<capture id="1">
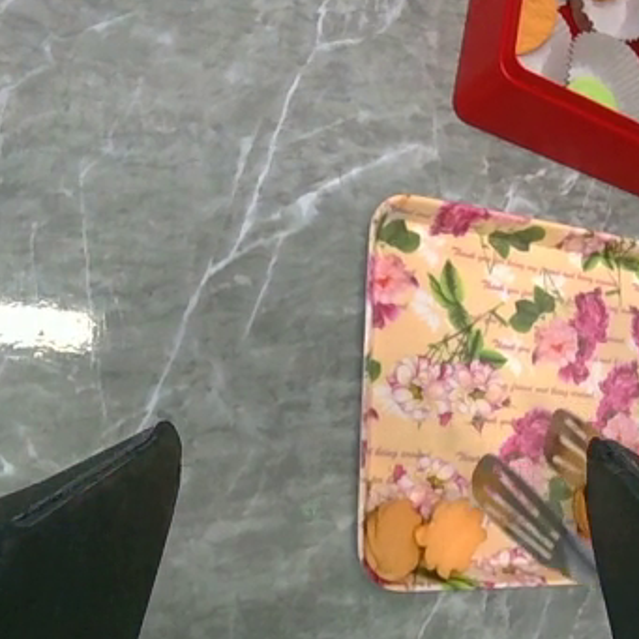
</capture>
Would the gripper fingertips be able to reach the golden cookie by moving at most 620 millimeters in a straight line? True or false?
True
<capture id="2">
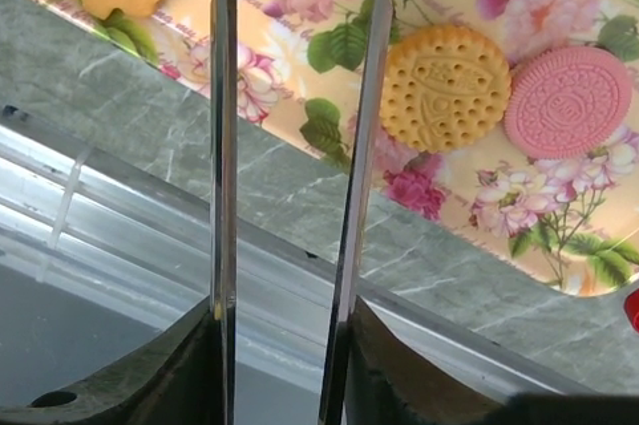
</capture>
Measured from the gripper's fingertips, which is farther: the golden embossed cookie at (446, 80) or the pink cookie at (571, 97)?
The pink cookie
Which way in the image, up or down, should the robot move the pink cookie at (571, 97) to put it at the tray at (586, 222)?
Down
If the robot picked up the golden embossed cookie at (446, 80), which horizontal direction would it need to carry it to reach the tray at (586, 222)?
Right
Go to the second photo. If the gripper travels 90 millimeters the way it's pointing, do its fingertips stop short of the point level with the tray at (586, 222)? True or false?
False
